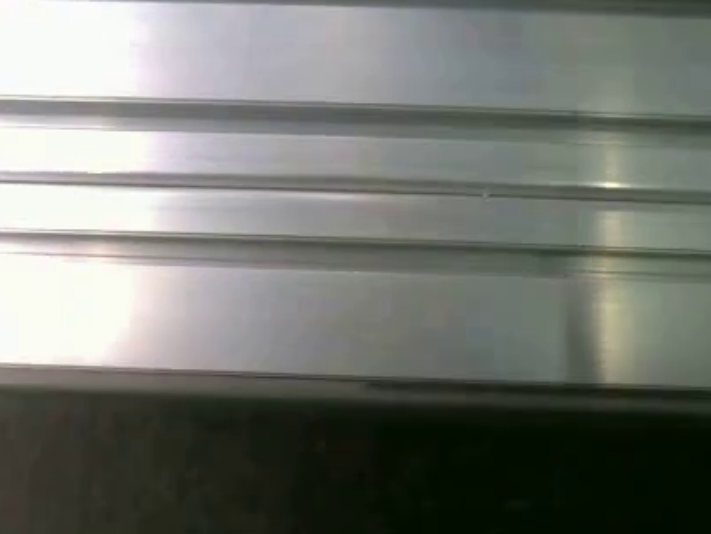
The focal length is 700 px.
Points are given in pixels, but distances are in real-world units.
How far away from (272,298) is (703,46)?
0.489 ft

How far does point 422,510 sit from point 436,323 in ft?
0.201

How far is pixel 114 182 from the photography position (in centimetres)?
21.3

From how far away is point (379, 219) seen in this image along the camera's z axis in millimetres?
212

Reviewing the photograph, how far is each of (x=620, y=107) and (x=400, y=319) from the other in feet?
0.297

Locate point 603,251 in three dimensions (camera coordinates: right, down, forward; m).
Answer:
(0.075, -0.005, 0.212)

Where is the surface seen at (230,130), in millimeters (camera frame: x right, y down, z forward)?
(-38, -41, 213)

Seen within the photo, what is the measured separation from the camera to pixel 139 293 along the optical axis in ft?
0.698

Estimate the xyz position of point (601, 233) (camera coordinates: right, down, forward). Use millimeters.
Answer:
(74, -10, 212)

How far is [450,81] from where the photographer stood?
21.2 centimetres

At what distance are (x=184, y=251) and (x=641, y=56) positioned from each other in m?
0.149

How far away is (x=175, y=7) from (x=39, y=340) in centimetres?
10.9

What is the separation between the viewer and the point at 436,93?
212 millimetres

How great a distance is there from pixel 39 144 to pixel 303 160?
8.0cm

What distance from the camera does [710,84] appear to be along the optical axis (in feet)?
0.694

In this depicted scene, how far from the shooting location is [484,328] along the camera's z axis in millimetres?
210

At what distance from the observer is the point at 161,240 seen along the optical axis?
0.704ft

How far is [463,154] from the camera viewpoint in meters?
0.213
